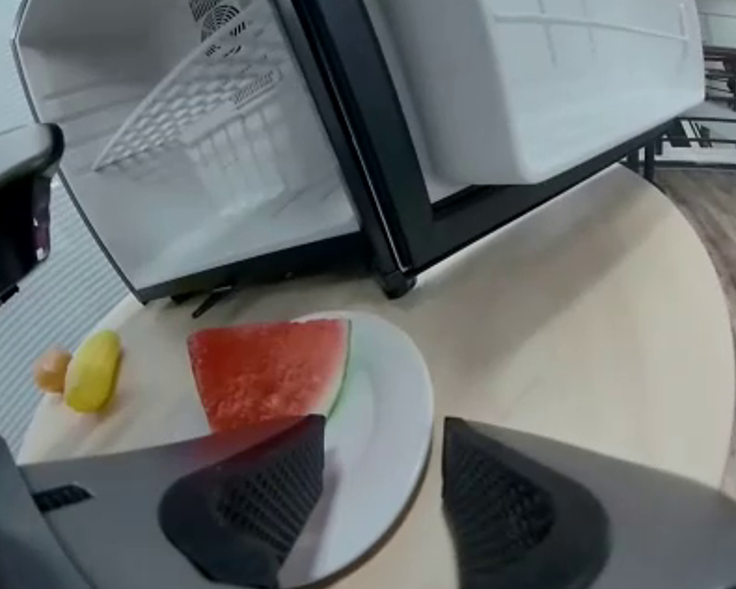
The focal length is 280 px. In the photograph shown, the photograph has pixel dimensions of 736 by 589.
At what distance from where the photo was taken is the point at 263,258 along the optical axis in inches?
9.48

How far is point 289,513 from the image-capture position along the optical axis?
7.5 centimetres

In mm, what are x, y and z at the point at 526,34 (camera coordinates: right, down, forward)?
(55, -93, 68)

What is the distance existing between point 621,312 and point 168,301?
21.03 inches

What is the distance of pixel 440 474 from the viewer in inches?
4.33

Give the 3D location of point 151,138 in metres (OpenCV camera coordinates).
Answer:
(-0.310, -0.215, 0.315)

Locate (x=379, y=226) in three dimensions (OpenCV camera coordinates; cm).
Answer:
(0.6, -3.5, 14.2)

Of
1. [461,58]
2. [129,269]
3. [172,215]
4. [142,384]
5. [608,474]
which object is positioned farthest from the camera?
[172,215]

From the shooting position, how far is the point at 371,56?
9.6cm

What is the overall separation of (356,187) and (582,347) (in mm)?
137

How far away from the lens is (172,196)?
0.395m

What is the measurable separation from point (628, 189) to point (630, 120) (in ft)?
0.387

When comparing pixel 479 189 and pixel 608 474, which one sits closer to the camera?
pixel 608 474

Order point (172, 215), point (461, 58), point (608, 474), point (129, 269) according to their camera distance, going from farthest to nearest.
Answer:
1. point (172, 215)
2. point (129, 269)
3. point (461, 58)
4. point (608, 474)

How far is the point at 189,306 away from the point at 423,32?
1.264ft

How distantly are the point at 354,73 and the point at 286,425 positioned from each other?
13.7 cm

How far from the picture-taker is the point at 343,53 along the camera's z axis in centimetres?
9.3

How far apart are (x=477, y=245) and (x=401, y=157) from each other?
0.113 meters

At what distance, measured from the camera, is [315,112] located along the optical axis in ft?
0.380

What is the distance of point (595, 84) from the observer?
3.47 inches

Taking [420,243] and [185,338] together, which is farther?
[185,338]

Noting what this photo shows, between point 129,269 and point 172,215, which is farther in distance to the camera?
point 172,215

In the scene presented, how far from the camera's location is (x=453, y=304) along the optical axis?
17.2cm
